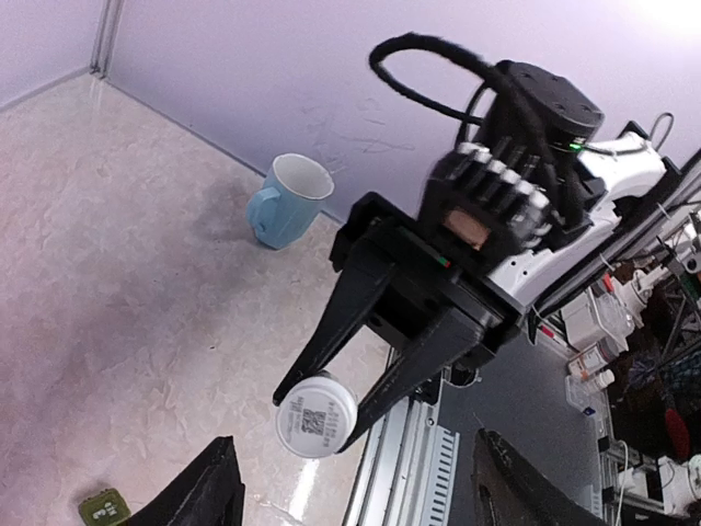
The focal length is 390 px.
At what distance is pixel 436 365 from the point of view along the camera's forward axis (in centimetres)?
15.2

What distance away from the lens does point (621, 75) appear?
1.405 ft

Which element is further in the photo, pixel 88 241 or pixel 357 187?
pixel 357 187

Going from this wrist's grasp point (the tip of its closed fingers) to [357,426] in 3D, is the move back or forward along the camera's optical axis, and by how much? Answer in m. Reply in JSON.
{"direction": "forward", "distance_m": 0.053}

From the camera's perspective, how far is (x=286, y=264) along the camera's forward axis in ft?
1.70

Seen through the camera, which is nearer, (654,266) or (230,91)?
(230,91)

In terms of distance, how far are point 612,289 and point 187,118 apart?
1.04m

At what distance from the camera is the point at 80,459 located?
249 mm

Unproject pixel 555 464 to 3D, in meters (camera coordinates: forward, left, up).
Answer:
(0.519, -0.337, -0.331)

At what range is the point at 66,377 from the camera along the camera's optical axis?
0.28 m

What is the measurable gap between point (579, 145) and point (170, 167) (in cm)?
52.4

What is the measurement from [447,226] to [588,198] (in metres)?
0.20

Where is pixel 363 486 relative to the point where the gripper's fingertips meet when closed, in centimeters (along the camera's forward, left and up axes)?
(27.6, -1.1, -18.8)

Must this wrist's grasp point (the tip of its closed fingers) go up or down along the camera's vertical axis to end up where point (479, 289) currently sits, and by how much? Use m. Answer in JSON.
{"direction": "up", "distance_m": 0.039}

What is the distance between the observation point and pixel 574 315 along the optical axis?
77.6 cm

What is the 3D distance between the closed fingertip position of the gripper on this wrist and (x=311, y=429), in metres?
0.03

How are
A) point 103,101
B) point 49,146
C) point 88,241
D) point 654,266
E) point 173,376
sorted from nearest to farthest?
point 173,376, point 88,241, point 49,146, point 103,101, point 654,266

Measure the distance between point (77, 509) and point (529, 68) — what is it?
45.8 cm

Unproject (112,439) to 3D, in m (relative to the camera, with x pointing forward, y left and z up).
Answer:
(0.277, 0.215, -0.158)

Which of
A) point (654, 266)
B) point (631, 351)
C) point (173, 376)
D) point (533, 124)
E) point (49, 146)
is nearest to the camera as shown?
point (533, 124)

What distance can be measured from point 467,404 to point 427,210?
463 mm

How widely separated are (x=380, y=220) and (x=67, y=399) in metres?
0.32

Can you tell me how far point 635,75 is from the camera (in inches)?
16.51

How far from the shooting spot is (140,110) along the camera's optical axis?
55.9 centimetres

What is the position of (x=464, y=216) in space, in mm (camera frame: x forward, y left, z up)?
(112, -34, 14)

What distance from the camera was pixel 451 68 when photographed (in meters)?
0.51

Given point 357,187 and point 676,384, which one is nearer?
point 357,187
